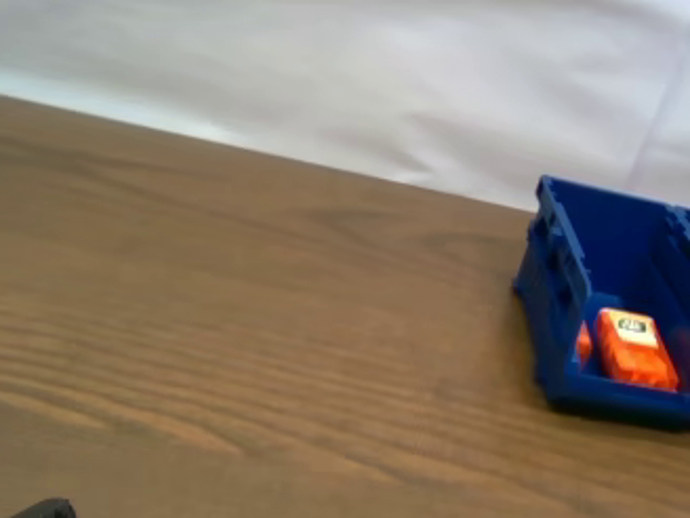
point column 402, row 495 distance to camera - 0.31 m
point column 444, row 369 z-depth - 0.40 m
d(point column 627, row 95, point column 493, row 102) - 0.11 m
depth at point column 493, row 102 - 0.57 m
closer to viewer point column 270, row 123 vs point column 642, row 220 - Point column 642, row 220
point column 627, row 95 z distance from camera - 0.55 m
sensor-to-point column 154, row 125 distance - 0.63 m
